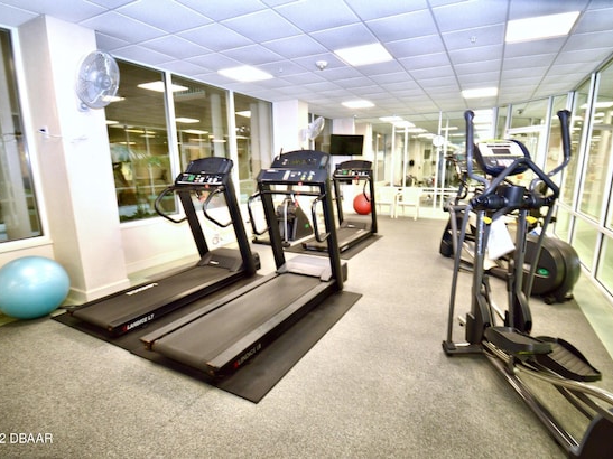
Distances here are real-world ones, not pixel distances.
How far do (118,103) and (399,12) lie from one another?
164 inches

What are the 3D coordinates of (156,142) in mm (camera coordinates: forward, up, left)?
(5367, 1404, 2409)

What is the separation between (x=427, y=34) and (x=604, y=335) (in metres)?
3.51

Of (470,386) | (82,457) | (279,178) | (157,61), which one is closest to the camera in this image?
(82,457)

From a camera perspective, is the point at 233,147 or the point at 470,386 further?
the point at 233,147

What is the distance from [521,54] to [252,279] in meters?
4.58

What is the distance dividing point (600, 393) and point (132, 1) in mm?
4326

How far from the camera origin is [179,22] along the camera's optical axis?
3.41 meters

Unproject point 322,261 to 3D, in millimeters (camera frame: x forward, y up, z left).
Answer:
(4166, -415, -216)

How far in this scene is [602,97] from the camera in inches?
179

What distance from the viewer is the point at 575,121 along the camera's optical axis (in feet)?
18.3

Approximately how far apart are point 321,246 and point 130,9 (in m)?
3.80

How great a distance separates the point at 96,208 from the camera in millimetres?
3780

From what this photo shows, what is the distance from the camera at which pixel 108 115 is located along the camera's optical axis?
4777 mm

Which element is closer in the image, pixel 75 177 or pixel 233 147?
pixel 75 177

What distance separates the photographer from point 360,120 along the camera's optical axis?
1005 cm

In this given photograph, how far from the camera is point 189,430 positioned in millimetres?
1921

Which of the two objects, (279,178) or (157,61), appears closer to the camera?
(279,178)

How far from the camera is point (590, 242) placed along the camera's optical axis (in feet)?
18.5

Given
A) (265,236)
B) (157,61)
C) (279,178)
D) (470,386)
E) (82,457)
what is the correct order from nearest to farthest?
(82,457)
(470,386)
(279,178)
(157,61)
(265,236)

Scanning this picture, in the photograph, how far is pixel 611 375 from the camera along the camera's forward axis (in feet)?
7.32

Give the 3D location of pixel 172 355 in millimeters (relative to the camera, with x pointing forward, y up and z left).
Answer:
(2449, -934, 987)

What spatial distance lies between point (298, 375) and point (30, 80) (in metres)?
4.03
